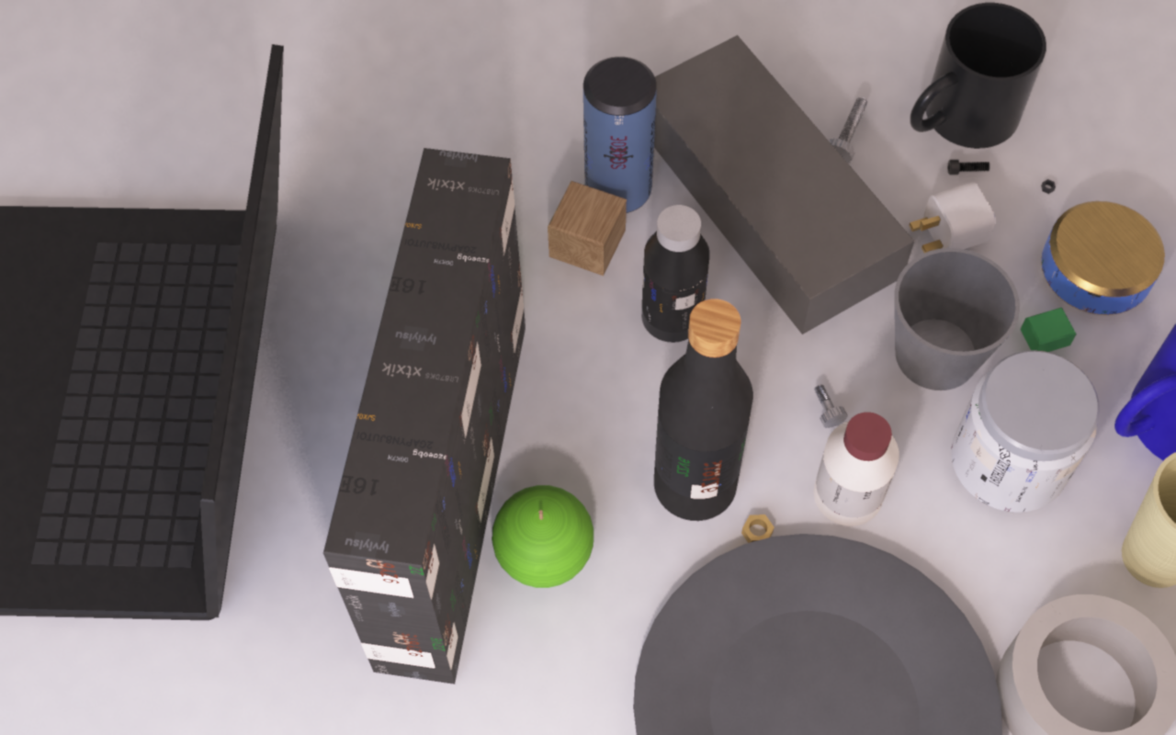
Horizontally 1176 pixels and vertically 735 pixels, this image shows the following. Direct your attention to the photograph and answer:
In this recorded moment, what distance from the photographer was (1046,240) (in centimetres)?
120.8

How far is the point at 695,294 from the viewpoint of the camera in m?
1.131

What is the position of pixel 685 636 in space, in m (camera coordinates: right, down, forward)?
(0.066, 0.181, 1.063)

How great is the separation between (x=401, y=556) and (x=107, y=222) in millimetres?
495

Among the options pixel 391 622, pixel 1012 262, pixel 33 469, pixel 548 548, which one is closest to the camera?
pixel 391 622

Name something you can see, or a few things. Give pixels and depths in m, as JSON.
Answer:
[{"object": "bolt", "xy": [966, 166], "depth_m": 1.248}, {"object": "block", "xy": [1048, 331], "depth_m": 1.164}]

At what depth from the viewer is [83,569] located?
1091mm

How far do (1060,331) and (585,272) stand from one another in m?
0.357

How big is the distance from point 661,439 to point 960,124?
0.400 metres

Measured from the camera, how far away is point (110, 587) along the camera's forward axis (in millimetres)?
1084

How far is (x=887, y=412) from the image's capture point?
1.155 metres

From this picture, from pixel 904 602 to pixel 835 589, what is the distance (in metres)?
0.047

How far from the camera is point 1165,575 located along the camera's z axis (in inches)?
41.86

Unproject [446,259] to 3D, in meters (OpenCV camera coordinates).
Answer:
(-0.087, -0.066, 0.964)

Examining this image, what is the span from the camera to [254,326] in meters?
1.102

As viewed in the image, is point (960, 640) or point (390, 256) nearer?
point (960, 640)

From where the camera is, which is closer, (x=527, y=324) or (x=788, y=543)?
(x=788, y=543)

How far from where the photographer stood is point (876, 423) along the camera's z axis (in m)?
1.040
